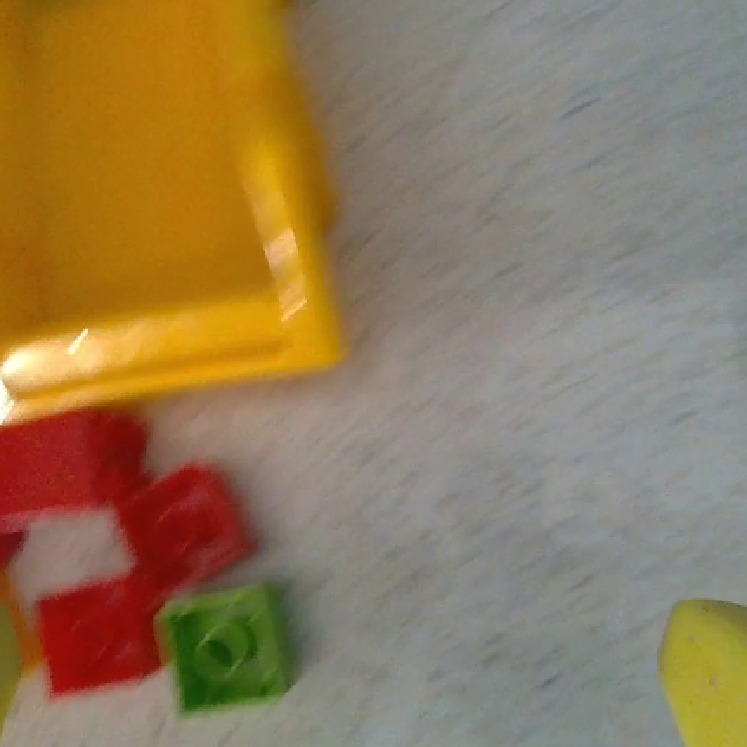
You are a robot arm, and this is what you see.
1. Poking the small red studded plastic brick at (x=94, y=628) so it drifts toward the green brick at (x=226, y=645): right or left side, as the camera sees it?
left
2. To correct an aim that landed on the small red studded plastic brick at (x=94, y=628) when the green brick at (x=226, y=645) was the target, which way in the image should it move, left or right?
right
